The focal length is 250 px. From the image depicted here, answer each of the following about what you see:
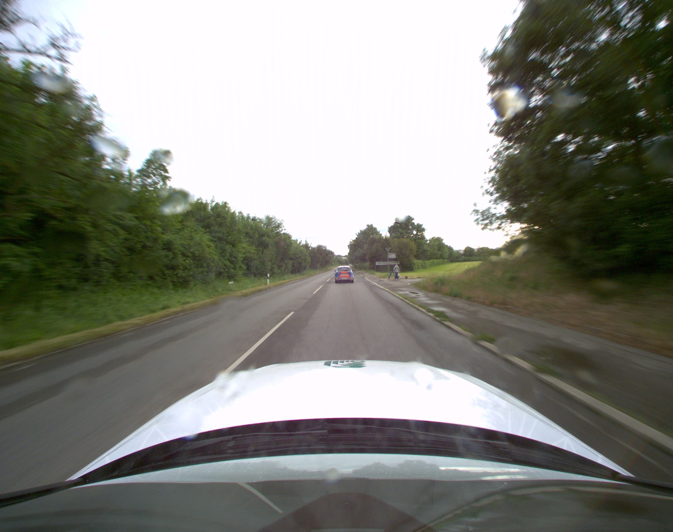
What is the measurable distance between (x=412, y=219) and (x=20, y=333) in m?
69.0

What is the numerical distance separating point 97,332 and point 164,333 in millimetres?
1585

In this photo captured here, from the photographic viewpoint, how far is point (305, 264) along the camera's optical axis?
163ft

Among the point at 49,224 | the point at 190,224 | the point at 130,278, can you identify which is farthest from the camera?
the point at 190,224

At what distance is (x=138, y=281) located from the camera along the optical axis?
43.5 feet

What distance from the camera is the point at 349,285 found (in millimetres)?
19287

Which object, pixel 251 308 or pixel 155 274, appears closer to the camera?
pixel 251 308

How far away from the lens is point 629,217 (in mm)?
5501

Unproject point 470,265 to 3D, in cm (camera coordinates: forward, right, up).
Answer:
(1534, 790, -5)

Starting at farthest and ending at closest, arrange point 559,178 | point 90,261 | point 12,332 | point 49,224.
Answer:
point 90,261, point 49,224, point 12,332, point 559,178

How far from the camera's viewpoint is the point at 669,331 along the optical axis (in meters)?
3.99

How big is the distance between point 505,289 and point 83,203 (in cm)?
1538

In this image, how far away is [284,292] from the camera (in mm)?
15684

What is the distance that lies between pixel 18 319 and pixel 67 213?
3751 millimetres

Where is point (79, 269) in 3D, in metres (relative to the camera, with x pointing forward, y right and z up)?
(10.07, -10.47, -0.19)

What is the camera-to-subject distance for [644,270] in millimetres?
5753

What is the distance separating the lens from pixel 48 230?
370 inches

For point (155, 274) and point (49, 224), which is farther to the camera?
point (155, 274)

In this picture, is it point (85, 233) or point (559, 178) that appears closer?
point (559, 178)

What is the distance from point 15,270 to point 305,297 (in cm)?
942

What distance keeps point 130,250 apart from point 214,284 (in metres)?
5.59

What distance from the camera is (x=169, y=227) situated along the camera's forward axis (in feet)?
49.7

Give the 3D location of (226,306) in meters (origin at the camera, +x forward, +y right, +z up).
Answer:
(11.06, -5.02, -1.80)
